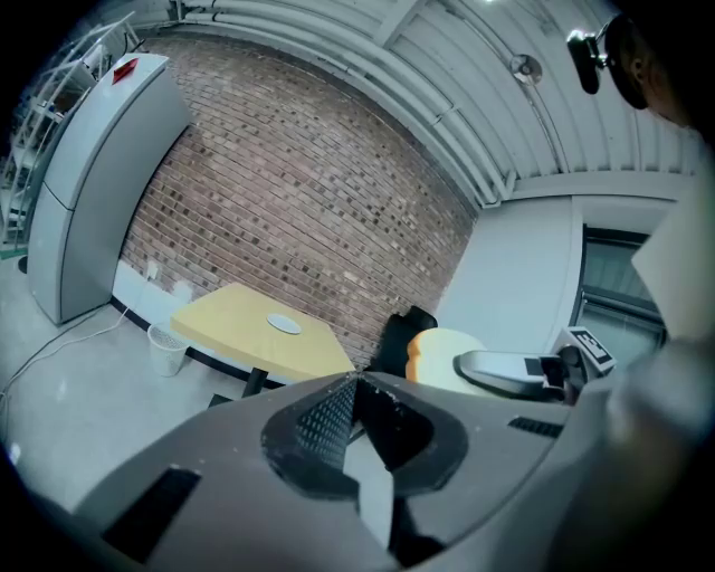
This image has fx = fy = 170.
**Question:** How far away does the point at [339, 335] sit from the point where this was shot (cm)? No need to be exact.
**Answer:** Somewhere near 137 cm.

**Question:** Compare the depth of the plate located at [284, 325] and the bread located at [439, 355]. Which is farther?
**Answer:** The plate is farther.

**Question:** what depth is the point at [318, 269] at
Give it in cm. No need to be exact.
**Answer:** Looks like 122 cm.

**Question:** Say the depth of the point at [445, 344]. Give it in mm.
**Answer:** Approximately 170 mm.

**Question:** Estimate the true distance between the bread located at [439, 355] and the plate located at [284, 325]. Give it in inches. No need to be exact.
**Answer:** ~26 in

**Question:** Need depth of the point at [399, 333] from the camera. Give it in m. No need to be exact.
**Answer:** Its depth is about 1.41 m.

